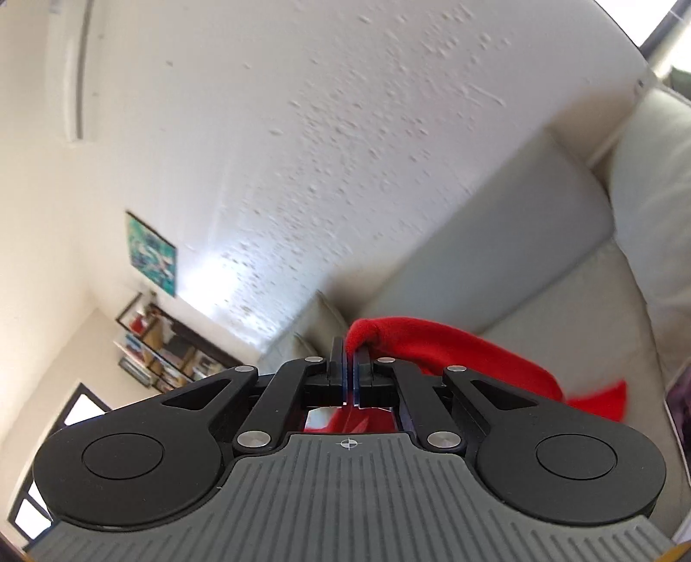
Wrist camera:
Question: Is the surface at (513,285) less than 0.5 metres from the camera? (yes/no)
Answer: no

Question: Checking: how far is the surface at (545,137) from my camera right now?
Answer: 0.556 metres

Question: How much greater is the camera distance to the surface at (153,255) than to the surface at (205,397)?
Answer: 1.483 metres

